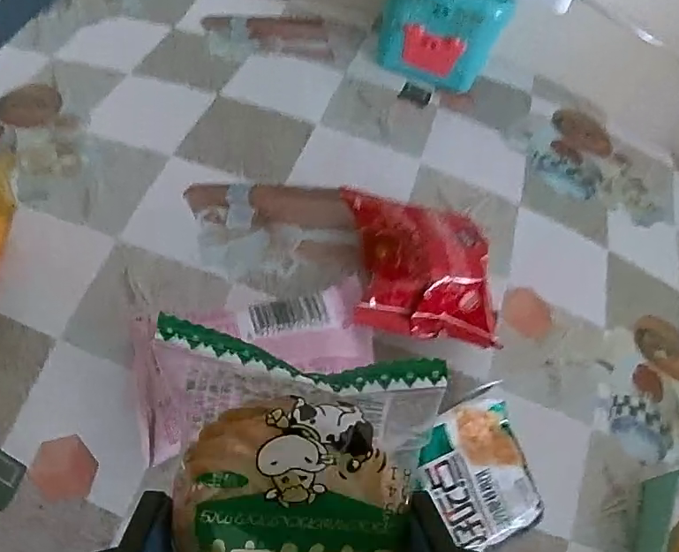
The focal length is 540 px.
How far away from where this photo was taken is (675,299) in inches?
12.42

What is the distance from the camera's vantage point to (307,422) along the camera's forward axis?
103 mm

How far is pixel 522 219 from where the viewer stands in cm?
31.8

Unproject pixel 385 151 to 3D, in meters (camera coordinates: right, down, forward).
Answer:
(0.029, -0.076, 0.324)

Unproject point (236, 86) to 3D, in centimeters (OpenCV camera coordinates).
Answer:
(-6.4, -12.4, 33.4)

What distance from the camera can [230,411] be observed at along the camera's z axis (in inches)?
4.10

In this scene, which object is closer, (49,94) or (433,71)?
(49,94)

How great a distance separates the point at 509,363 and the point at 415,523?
0.18 meters

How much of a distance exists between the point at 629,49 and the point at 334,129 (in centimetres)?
25.0

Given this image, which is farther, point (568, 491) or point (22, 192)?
point (22, 192)

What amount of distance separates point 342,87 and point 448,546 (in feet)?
1.03

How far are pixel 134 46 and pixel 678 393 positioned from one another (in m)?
0.42

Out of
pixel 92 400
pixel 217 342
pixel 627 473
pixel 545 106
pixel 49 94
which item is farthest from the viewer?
pixel 545 106

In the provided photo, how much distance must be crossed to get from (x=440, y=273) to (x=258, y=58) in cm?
21.6

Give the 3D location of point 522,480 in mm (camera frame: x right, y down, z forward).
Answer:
(79, 83, 208)

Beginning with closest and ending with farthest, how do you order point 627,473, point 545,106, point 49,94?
point 627,473
point 49,94
point 545,106

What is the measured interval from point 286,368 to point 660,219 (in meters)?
0.36

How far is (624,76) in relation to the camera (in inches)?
14.77

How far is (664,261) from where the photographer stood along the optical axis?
1.084 feet

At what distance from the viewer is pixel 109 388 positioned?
22.2 cm

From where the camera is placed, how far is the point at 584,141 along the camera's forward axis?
0.38m

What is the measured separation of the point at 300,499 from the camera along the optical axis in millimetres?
98
